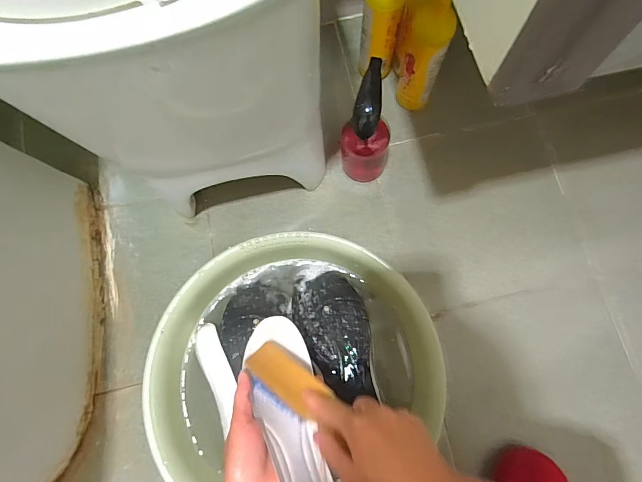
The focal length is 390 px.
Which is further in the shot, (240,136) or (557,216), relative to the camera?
(557,216)

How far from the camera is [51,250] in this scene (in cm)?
56.8

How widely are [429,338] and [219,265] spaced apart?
28.5 centimetres

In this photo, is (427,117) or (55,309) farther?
(427,117)

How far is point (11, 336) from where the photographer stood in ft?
1.539

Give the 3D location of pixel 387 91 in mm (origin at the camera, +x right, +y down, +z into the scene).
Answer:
(123, -274, 706)

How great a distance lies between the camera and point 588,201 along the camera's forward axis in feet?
2.153

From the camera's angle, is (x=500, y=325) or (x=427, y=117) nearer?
(x=500, y=325)

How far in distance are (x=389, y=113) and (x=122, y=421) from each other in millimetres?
671

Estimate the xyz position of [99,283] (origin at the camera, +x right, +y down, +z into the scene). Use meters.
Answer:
(-0.366, 0.070, 0.656)

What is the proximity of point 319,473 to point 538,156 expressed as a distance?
2.013 feet

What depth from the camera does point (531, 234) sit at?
2.094 feet

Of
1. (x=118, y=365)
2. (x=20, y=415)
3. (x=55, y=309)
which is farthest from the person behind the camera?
(x=118, y=365)

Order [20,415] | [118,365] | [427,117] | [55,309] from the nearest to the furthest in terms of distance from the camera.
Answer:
[20,415] → [55,309] → [118,365] → [427,117]

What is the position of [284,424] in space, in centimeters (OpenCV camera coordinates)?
(-3.7, 18.8, 40.0)

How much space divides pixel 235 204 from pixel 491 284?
18.00 inches

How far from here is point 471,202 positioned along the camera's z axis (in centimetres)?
65.9

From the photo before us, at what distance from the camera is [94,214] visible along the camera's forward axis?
0.681 metres

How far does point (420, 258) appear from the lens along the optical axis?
0.644 m

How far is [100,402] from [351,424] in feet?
1.572

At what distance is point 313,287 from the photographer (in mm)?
553

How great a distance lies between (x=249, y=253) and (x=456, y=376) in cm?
36.9

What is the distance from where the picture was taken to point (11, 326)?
470 mm
